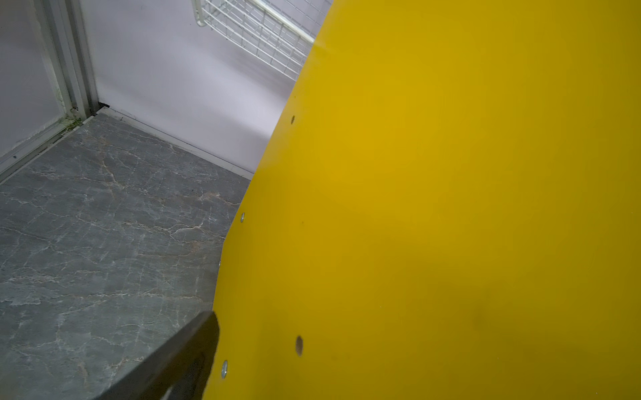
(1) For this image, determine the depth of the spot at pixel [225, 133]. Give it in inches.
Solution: 16.7 in
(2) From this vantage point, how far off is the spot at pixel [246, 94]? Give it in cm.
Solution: 37.0 cm
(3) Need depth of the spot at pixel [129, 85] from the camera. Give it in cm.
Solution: 37.1 cm
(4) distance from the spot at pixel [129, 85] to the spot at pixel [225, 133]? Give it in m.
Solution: 0.159 m
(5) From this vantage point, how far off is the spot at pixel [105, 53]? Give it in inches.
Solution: 13.4 in
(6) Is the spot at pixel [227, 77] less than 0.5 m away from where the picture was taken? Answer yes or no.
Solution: yes
